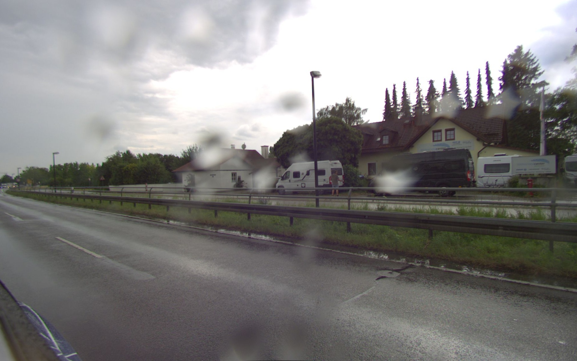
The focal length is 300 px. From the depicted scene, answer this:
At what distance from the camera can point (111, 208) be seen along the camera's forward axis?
17.7 metres

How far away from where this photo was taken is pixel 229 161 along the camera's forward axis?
3863cm

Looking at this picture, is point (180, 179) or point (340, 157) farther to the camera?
point (180, 179)

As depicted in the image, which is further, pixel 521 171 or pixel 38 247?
pixel 521 171

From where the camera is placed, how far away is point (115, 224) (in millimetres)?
11468

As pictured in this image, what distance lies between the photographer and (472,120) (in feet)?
99.4

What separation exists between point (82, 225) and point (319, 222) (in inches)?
347

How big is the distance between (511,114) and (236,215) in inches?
1623

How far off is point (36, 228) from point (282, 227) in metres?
8.84

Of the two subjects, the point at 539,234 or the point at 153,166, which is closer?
the point at 539,234

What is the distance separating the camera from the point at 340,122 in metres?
28.1

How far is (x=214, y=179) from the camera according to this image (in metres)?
37.5

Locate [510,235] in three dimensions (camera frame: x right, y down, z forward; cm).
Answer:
(401, 96, 531)

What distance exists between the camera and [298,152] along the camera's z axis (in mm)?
27352

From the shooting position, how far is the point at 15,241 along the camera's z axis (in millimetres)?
8083

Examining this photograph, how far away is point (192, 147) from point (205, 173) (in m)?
12.2

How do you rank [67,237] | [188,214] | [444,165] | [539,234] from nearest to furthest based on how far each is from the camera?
[539,234] < [67,237] < [188,214] < [444,165]

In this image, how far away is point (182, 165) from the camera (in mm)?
45526

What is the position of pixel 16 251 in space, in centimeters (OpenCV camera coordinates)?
(-606, 160, 679)

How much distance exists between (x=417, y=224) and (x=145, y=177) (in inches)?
1694

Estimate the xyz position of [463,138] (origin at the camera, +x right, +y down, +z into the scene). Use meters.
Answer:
(16.94, -3.77, 28.23)

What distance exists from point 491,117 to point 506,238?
28.6m

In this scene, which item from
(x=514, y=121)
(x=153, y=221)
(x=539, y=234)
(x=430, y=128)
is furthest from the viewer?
(x=514, y=121)
